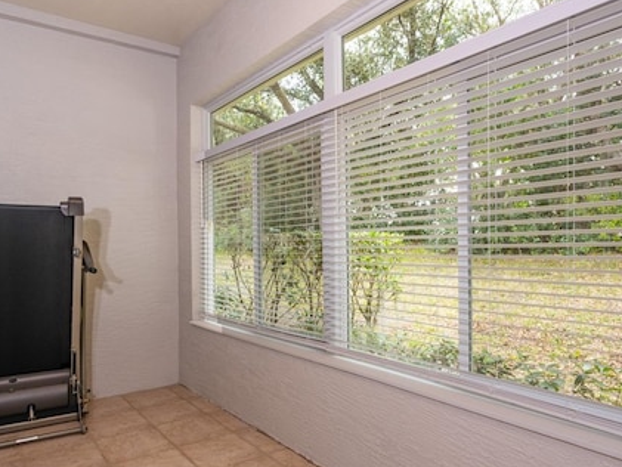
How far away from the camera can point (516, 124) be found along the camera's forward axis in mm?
1629

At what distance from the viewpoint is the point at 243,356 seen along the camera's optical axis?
2972 mm

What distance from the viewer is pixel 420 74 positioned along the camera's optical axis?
190cm

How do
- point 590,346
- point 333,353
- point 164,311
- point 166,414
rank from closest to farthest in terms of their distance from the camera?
1. point 590,346
2. point 333,353
3. point 166,414
4. point 164,311

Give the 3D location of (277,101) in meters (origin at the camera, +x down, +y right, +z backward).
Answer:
(-0.84, -0.23, -2.93)

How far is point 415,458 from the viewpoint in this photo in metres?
1.88

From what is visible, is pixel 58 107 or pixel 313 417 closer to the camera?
pixel 313 417

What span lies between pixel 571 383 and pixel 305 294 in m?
1.38

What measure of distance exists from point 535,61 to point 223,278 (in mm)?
2431

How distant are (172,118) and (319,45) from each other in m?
1.77

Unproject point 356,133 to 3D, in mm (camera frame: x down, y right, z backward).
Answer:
(-477, 212, -2233)

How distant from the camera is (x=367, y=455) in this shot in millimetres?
2096

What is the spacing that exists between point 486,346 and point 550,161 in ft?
2.23

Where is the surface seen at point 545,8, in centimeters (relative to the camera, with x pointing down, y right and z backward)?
(-71, 74, -155)

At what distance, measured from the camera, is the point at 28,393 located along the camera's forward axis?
2.58 metres

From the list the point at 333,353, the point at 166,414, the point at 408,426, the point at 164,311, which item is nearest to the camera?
the point at 408,426

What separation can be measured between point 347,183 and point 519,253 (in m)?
0.90

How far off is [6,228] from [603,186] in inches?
116

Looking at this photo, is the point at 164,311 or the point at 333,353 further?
the point at 164,311

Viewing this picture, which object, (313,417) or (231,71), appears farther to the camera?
(231,71)

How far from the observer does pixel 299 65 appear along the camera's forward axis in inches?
109

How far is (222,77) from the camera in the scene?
10.4ft

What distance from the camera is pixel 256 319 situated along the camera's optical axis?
298 centimetres
